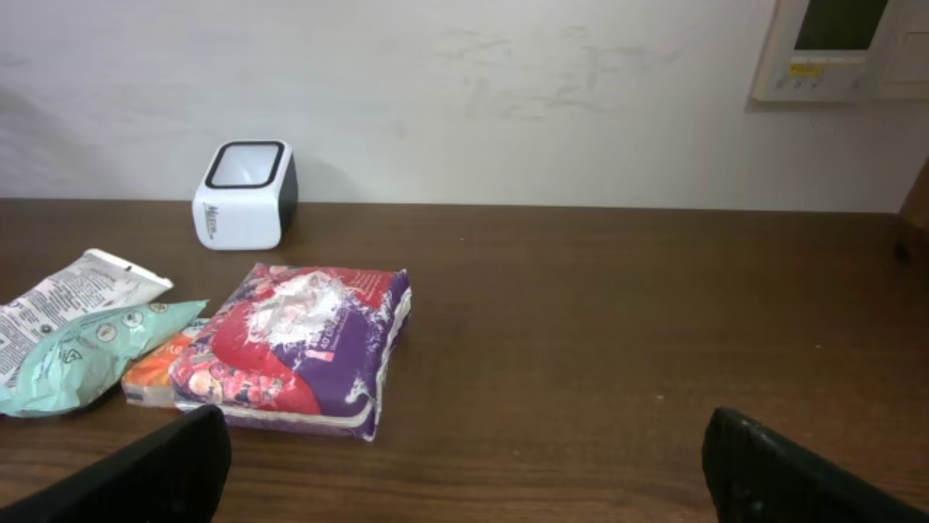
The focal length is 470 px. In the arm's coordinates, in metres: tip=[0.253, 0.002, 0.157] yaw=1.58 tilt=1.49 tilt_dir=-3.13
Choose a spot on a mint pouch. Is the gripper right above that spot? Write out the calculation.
Mint pouch: pixel (76, 363)
Going straight down, the gripper lands: below the image
Gap right in the image ≈ -0.238 m
Gap up in the image ≈ 0.152 m
Image right, in the arm's axes = (cos(yaw), sin(yaw)) = (cos(1.58), sin(1.58)) = (-0.009, 1.000)
Image up, in the arm's axes = (-sin(yaw), cos(yaw)) = (-1.000, -0.009)
Move = gap right × image right + gap up × image up = -0.238 × (-0.009, 1.000) + 0.152 × (-1.000, -0.009) = (-0.150, -0.239) m
Goal = tip + move = (0.253, 0.002) + (-0.150, -0.239) = (0.103, -0.237) m
Length of the move = √((-0.150)² + (-0.239)²) = 0.282 m
Lined up (within 0.02 m)? 0.282 ≥ 0.02, so no
